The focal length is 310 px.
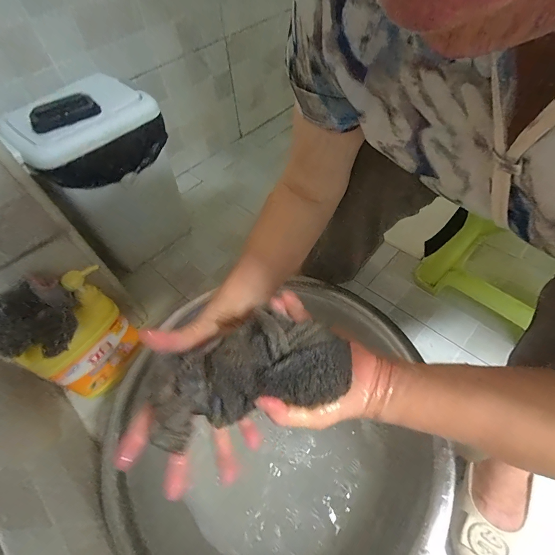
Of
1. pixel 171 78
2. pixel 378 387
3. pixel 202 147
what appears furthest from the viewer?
pixel 202 147

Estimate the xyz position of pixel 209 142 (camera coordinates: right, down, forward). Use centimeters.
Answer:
(-22.5, -44.8, 102.6)

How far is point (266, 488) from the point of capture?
1.522 feet

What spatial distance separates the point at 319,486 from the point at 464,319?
1.449 ft

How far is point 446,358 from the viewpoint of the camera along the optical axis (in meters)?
0.633

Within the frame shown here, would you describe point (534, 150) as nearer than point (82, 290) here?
Yes

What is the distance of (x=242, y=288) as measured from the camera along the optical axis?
363 millimetres

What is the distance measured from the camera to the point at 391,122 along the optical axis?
25.7 cm

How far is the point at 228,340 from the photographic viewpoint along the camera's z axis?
0.253 meters

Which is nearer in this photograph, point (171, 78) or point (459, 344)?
point (459, 344)

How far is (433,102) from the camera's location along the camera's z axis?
232 millimetres

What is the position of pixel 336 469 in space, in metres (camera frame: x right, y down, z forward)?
(0.090, 0.292, 0.474)

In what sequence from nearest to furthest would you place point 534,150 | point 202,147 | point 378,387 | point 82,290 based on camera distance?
1. point 534,150
2. point 378,387
3. point 82,290
4. point 202,147

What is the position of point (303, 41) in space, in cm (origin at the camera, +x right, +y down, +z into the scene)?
(2.1, -19.1, 25.1)

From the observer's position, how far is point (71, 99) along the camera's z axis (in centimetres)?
53.0

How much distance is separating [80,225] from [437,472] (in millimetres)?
678

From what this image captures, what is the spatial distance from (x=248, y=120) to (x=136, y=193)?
22.33 inches

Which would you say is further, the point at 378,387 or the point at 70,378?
the point at 70,378

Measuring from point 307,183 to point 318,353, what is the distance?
0.802 feet

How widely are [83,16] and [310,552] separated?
3.163ft

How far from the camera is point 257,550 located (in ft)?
1.373

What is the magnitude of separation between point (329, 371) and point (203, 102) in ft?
3.210

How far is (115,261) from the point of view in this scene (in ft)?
2.282
